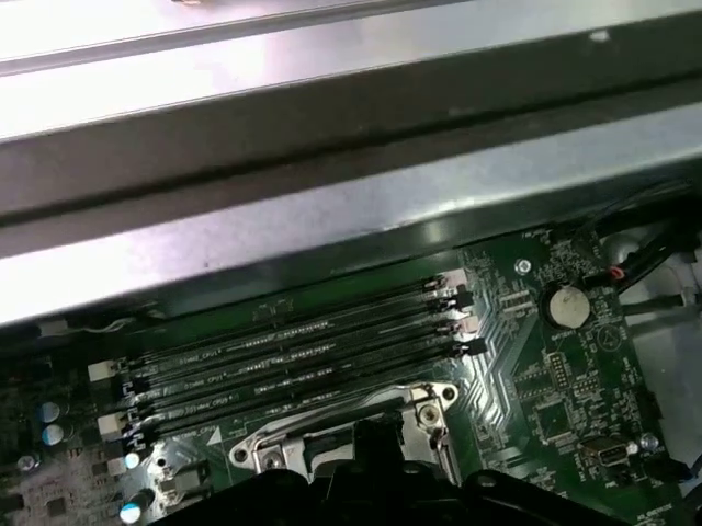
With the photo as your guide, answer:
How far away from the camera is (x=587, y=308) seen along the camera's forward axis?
0.671 feet

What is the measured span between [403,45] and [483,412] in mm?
195

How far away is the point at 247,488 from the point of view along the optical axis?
9.9 cm

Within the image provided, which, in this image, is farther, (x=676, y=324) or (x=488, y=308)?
(x=676, y=324)

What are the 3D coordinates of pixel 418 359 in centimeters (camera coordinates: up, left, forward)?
(-4.1, -3.1, 19.7)

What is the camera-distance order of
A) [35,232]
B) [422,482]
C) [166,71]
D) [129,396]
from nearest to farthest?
[35,232], [422,482], [129,396], [166,71]

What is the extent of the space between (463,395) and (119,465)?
0.496 ft

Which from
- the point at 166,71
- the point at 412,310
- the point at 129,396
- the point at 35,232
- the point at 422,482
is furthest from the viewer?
the point at 166,71

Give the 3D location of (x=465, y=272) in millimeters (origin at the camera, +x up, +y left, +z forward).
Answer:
(-2, -55, 207)

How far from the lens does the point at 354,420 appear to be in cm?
18.8

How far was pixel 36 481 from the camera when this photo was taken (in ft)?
0.58

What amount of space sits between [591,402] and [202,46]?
0.871 feet

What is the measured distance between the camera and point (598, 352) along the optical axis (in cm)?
20.9

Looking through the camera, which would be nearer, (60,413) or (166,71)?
(60,413)

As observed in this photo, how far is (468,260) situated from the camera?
208mm

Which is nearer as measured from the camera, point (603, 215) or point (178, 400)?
point (178, 400)

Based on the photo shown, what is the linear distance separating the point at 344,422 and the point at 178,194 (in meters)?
0.16

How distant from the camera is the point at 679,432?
221 millimetres

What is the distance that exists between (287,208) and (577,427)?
0.21m

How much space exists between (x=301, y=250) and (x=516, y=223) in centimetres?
15.7

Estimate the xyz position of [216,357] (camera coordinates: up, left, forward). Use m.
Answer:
(-0.039, 0.058, 0.189)

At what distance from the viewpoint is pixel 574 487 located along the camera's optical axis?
199 mm

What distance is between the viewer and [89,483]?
0.18 m
